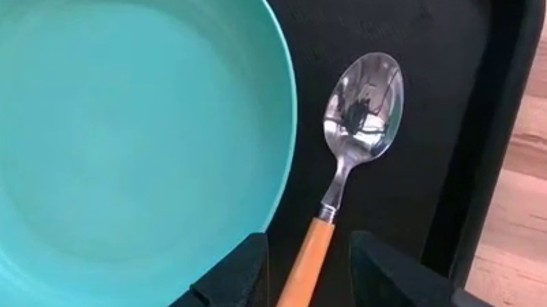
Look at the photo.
**How far away from the viewer does the spoon at (338, 173) sit?
A: 7 inches
B: 10 inches**
B: 10 inches

**How far must the arm move sideways so the gripper is aligned with the spoon at (338, 173)?
A: right: 1 inch
B: left: 1 inch**
A: right: 1 inch

